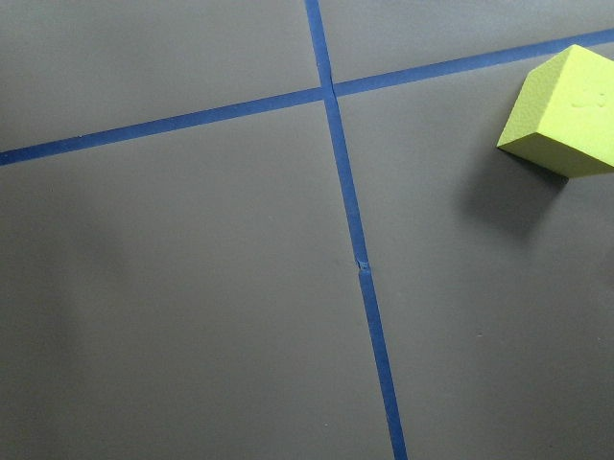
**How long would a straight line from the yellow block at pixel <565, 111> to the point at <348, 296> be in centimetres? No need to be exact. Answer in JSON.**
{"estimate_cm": 19}

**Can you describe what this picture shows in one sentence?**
A yellow-green block sits near the right edge of a plain grey surface crossed by blue lines.

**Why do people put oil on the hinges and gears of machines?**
Oil reduces friction, so the moving parts slide smoothly and wear out more slowly.

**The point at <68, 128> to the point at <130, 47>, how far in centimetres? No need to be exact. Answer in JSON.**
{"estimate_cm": 8}

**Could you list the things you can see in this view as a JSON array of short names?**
["yellow-green block", "blue lines", "grey surface"]

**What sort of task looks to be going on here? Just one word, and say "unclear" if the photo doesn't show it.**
Unclear

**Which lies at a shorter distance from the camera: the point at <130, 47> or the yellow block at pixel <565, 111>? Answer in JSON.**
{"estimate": "yellow block at pixel <565, 111>"}

